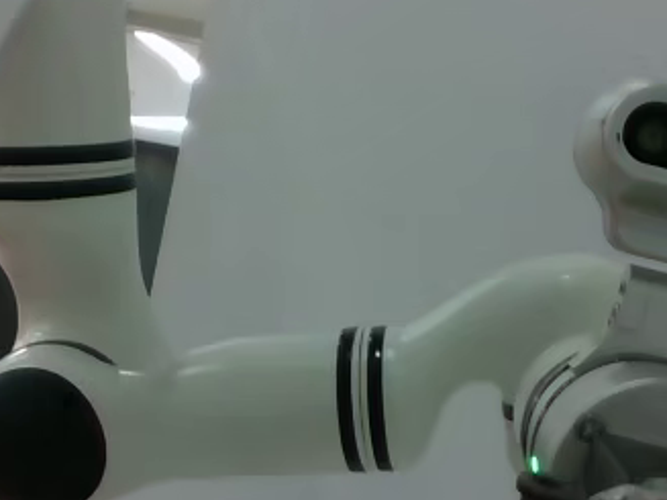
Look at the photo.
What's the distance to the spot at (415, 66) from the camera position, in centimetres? It's roughly 81.9 cm from the lens.
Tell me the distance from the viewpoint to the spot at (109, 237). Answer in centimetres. That's 51.4 cm.
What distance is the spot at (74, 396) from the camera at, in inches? It's about 20.0 in away.
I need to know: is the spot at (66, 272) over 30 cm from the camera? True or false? True.
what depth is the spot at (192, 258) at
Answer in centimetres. The spot at (192, 258) sits about 83.4 cm away.
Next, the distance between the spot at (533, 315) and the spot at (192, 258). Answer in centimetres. Roughly 38.4 cm.
